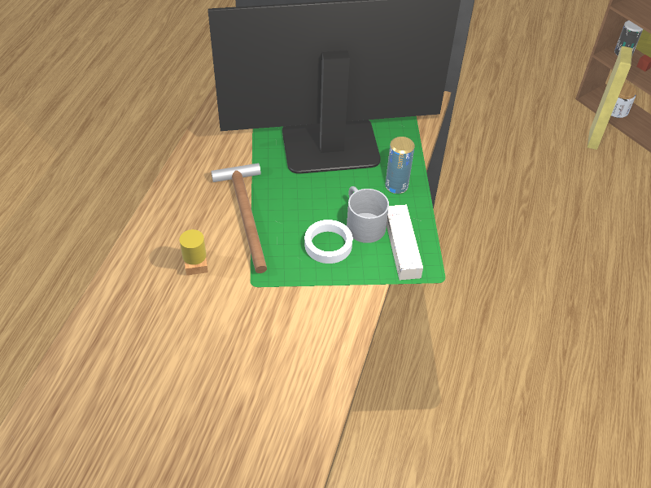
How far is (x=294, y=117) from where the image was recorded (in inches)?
70.67

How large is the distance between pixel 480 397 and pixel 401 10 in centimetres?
111.1

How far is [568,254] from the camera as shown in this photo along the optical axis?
2.530m

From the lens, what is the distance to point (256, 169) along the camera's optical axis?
1.799 metres

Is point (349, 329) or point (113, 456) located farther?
point (349, 329)

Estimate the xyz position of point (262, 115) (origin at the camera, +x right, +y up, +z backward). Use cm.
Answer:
(-14.2, 29.1, -177.6)

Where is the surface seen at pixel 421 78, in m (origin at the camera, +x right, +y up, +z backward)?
(0.216, 0.371, -1.761)

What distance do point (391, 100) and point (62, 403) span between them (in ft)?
3.131

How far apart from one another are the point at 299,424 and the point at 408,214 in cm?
53.2

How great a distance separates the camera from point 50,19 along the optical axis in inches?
128.32

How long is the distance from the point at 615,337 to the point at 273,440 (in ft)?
4.371

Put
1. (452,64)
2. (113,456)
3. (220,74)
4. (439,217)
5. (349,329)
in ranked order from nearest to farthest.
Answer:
(113,456) < (349,329) < (220,74) < (452,64) < (439,217)

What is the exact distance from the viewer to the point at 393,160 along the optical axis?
5.631 feet

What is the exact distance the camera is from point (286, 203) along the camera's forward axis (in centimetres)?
176.4

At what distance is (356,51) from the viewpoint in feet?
5.505

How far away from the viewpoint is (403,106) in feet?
5.965

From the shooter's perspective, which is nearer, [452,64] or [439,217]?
[452,64]
